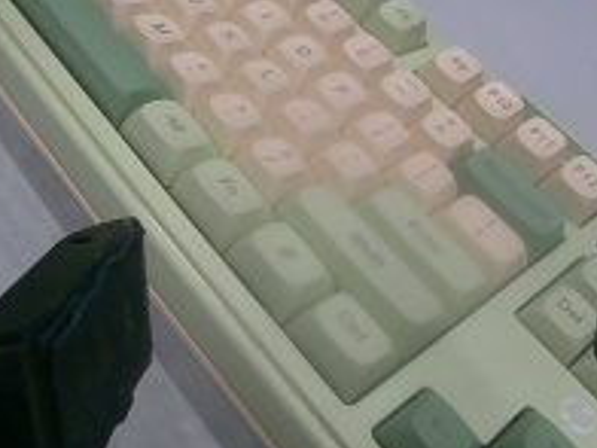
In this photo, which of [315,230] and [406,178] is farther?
[406,178]

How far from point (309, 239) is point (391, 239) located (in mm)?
23

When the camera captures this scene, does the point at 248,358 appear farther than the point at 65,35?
No

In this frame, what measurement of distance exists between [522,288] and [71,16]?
147 mm

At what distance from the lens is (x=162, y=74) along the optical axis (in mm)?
190

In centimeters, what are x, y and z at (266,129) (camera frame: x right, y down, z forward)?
(-0.9, -2.6, 18.6)

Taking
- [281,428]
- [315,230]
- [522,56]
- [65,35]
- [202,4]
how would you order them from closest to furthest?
[281,428], [315,230], [65,35], [202,4], [522,56]

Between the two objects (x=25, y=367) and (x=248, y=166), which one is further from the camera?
(x=248, y=166)

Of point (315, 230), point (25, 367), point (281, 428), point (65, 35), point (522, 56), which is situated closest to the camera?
point (25, 367)

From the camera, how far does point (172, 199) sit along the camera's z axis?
0.549 feet

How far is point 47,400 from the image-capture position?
0.067 metres

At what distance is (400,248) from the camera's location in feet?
0.563

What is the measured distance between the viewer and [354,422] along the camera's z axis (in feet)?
0.466

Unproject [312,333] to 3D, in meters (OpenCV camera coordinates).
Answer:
(0.003, 0.025, 0.149)

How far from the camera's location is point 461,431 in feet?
0.464

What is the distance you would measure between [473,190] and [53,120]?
0.390 ft

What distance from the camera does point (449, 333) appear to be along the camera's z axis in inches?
6.44

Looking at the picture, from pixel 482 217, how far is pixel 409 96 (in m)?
0.048

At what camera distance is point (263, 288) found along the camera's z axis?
0.508ft

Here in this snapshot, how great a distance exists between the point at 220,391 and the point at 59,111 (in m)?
0.085

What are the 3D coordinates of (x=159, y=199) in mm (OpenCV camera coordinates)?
(-34, -6, 166)

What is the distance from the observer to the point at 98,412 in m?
0.079

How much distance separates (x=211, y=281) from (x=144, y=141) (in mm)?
44
